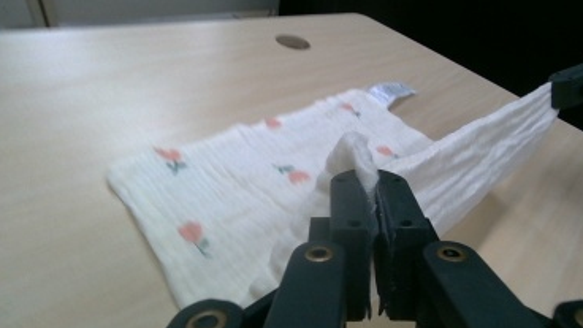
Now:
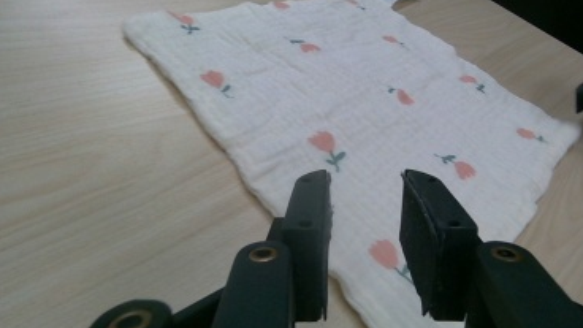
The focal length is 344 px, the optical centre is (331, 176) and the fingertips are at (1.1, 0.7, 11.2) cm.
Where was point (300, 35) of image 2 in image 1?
[289, 159]
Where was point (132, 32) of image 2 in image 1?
[115, 180]
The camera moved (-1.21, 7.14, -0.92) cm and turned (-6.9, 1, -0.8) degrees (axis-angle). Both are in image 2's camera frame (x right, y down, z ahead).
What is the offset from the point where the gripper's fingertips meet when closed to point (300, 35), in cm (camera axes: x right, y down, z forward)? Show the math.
Match in image 1: (289, 159)
Lens distortion: small
Corrected for the turn = (289, 159) rotated by (6.9, -1, 0.8) degrees = (283, 116)
Parallax in y = 116 − 35 = 81 px
Pixels from centre = 116 − 176 = -60 px
Depth = (focal length × move down − pixels from centre × move ahead) / parallax = (344 × 7.14 − (-60) × (-0.92)) / 81 = (2456.16 − 55.2) / 81 = 2400.96 / 81 = 29.6 cm
Right of the camera = (x − centre x) × depth / focal length = (300 − 331) × 29.6 / 344 = -2.7 cm
Down from the camera = (y − centre y) × depth / focal length = (35 − 176) × 29.6 / 344 = -12.1 cm
Offset = (right, down, depth) − fingertips = (-2.7, -12.1, 29.6) − (1.1, 0.7, 11.2) = (-3.8, -12.8, 18.4) cm
Between the fingers? no
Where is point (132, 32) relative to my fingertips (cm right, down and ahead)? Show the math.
Match in image 1: (115, 180)
Lens distortion: small
Corrected for the turn = (115, 180) rotated by (6.9, -1, 0.8) degrees = (105, 135)
Parallax in y = 135 − 32 = 103 px
Pixels from centre = 135 − 176 = -41 px
Depth = (focal length × move down − pixels from centre × move ahead) / parallax = (344 × 7.14 − (-41) × (-0.92)) / 103 = (2456.16 − 37.72) / 103 = 2418.44 / 103 = 23.5 cm
Right of the camera ≈ -13.7 cm
Down from the camera ≈ -10.0 cm
Offset = (right, down, depth) − fingertips = (-13.7, -10.0, 23.5) − (1.1, 0.7, 11.2) = (-14.8, -10.7, 12.3) cm
Between the fingers? no
